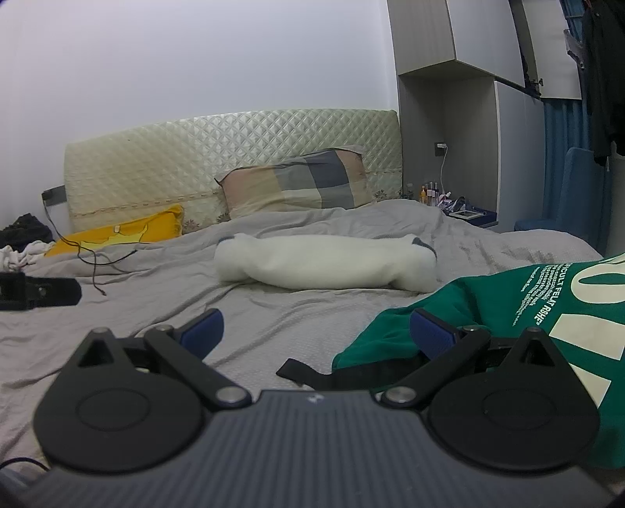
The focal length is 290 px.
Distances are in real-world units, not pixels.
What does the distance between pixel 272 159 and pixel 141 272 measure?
0.797 metres

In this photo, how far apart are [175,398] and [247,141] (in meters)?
1.341

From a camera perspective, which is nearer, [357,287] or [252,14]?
[357,287]

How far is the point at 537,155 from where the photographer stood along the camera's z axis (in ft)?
5.039

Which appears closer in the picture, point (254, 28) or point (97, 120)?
point (97, 120)

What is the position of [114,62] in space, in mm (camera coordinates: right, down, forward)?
(-1026, -912, 965)

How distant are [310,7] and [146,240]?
4.954ft

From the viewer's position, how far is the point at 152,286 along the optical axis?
656 millimetres

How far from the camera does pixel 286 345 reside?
16.11 inches

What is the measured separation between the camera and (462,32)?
3.405 ft

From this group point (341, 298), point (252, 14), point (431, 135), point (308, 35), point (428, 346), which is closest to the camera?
point (428, 346)

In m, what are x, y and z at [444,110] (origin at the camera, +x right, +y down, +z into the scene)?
(0.835, -0.871, 1.630)

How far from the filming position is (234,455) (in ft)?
0.126

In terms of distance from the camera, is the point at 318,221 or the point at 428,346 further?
the point at 318,221

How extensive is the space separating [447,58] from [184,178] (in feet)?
4.578

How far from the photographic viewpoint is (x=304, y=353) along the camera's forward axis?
387 millimetres

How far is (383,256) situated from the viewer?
0.579 m

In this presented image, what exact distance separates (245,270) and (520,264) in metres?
0.588

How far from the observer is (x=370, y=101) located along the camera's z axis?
154.7 centimetres

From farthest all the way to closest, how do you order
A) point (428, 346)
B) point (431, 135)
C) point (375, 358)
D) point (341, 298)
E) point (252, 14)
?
point (431, 135) > point (252, 14) > point (341, 298) > point (375, 358) > point (428, 346)

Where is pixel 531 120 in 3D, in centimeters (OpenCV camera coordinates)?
(145.9, -83.0, 143.1)

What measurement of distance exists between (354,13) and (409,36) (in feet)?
1.291

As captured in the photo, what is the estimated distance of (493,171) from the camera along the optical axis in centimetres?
143.0
